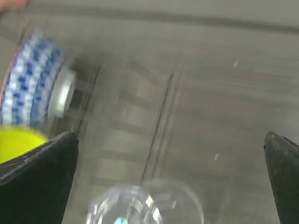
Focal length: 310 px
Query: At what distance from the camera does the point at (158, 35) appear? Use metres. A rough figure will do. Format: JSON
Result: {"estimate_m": 0.40}
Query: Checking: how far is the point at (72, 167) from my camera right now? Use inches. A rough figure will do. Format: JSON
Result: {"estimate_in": 6}
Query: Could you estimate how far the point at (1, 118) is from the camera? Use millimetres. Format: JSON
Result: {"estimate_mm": 331}
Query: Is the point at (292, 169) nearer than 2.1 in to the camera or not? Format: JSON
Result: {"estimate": false}
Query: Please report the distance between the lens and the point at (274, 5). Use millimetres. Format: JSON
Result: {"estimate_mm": 346}
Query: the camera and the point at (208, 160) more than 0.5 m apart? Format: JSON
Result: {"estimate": false}
